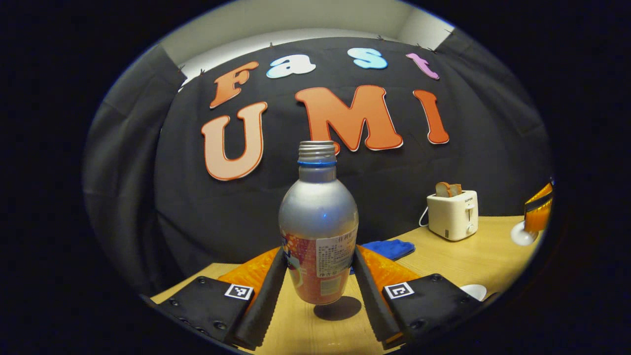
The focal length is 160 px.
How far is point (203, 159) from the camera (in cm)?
50.7
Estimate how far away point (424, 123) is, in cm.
51.6
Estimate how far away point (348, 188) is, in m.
0.52
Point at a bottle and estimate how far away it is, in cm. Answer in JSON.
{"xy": [318, 216], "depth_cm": 9.5}
